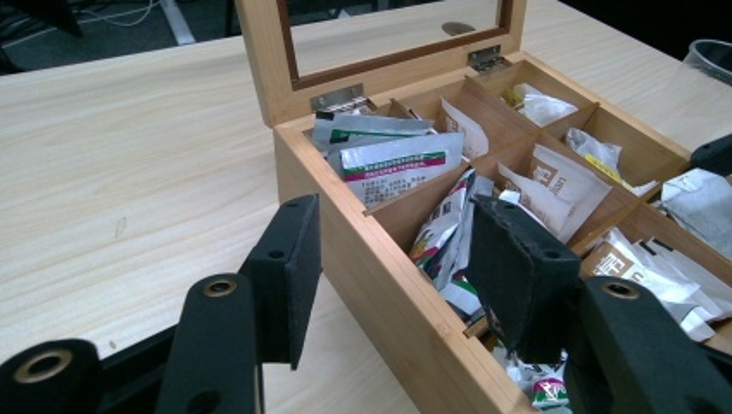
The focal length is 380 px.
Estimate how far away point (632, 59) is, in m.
0.496
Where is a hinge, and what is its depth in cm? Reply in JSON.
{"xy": [485, 59], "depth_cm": 29.2}
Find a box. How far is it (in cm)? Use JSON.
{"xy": [453, 378], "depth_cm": 15.0}
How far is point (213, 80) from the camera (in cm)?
36.3
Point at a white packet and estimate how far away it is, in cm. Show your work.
Pixel: (560, 175)
Endpoints: (530, 169), (588, 215)
Size in the image = √((588 - 530)² + (215 - 169)²) = 74 px
Real size ≈ 4.5 cm
Depth = focal length · real size / size in the image = 380 · 4.5 / 74 = 23.1 cm
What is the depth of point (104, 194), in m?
0.261
